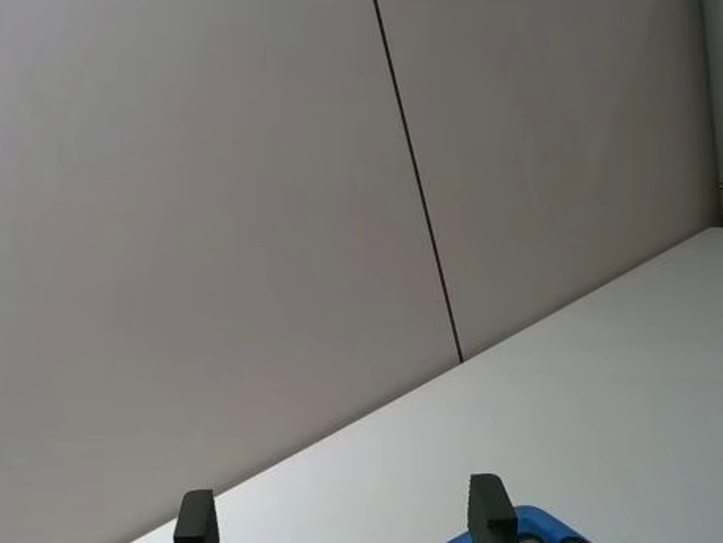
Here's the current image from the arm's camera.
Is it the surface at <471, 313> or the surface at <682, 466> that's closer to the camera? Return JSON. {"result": "surface at <682, 466>"}
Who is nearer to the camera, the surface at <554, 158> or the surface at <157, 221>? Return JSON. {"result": "surface at <157, 221>"}
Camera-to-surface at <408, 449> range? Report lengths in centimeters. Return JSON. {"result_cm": 53.8}
